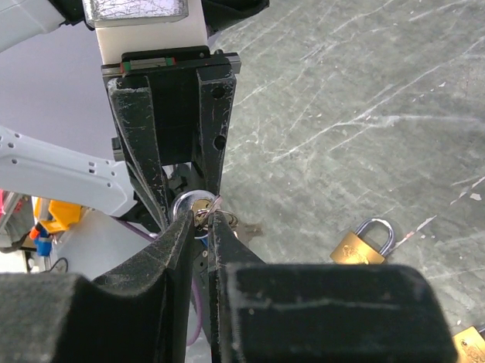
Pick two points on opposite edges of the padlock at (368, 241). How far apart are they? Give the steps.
Actual span ≈ 5.4 cm
Endpoints: (341, 241), (394, 241)
Span in the image = 394 - 341 = 53 px
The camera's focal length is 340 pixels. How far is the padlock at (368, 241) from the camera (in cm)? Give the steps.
Depth = focal length * actual span / span in the image = 340 * 5.4 / 53 = 34.6 cm
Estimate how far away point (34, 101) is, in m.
0.633
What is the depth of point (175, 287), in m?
0.084
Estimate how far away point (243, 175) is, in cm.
52.9
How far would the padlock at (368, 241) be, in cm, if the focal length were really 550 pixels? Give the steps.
Depth = focal length * actual span / span in the image = 550 * 5.4 / 53 = 56.0 cm
